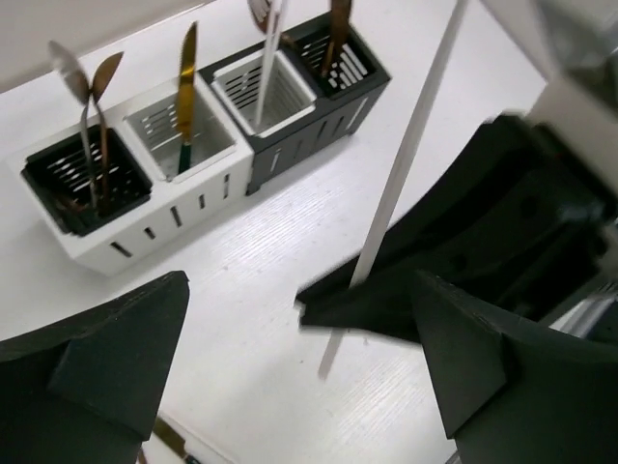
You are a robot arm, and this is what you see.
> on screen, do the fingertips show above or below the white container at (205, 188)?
Below.
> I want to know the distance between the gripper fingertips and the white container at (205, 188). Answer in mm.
Approximately 255 mm.
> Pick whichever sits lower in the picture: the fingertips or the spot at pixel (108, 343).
The spot at pixel (108, 343).
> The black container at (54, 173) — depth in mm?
Approximately 348 mm.
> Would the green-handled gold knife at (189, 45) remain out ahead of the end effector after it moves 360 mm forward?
No.
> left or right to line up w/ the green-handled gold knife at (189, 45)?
Left.
